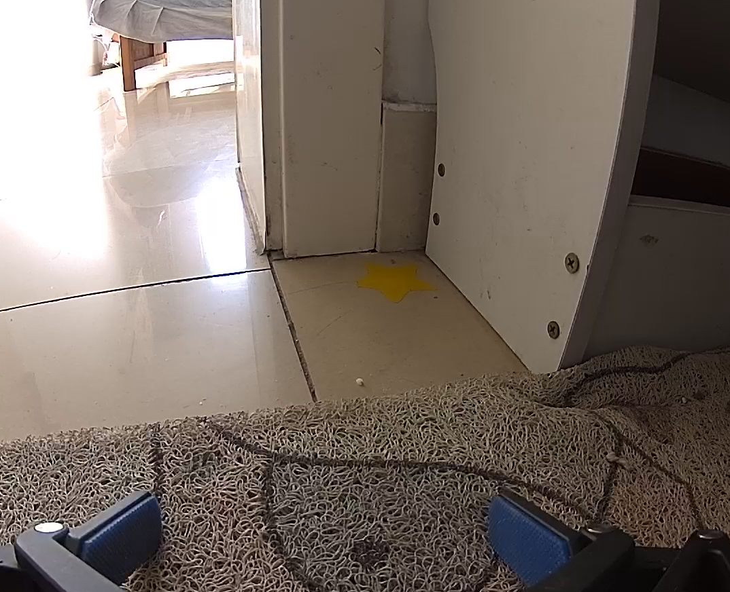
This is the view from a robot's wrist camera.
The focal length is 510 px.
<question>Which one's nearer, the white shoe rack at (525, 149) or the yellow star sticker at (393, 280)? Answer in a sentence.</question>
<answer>Checking the white shoe rack at (525, 149) against the yellow star sticker at (393, 280), the one with less depth is the white shoe rack.</answer>
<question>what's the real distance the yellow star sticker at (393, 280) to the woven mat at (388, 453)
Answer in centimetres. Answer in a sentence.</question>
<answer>The yellow star sticker at (393, 280) and the woven mat at (388, 453) sit about 14.3 centimetres from each other.</answer>
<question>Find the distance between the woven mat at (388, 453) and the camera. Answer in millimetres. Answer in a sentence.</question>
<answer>From the viewpoint of this photo, the woven mat at (388, 453) is 171 millimetres away.</answer>
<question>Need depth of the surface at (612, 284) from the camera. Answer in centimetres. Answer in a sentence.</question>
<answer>The z-distance from the camera to the surface at (612, 284) is 19.6 centimetres.</answer>
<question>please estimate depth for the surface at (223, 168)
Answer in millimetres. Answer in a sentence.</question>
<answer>Along the camera's viewing axis, the surface at (223, 168) is 511 millimetres out.</answer>
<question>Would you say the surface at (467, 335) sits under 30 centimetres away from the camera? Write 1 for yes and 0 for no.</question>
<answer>1</answer>
